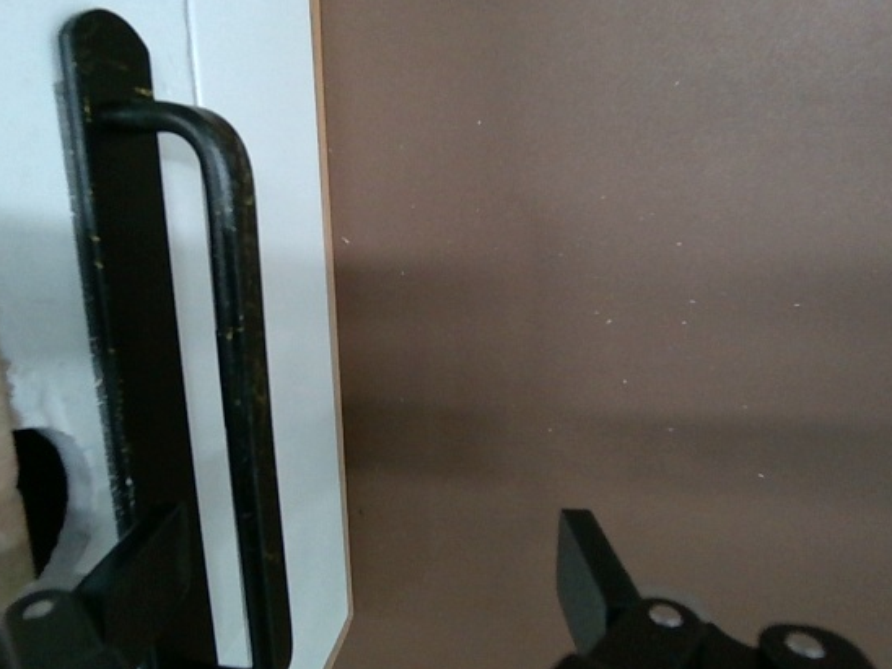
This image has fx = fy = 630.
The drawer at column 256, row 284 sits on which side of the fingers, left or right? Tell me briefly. With the gripper as reference, the drawer at column 256, row 284 sits to the left.
